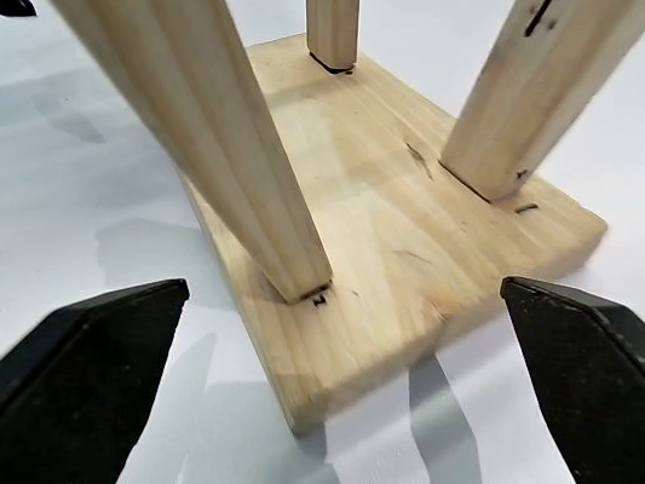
1. I'd like to know which is nearer the camera: the point at (268, 457) or the point at (454, 346).
The point at (268, 457) is closer to the camera.
2. please estimate depth for the point at (520, 10)
I'd estimate 122 mm.
3. Find the distance between the point at (580, 333) and the camera.
It's about 65 mm away.
4. Which sits closer to the camera, the point at (17, 156) or the point at (580, 35), in this frame?
The point at (580, 35) is closest.
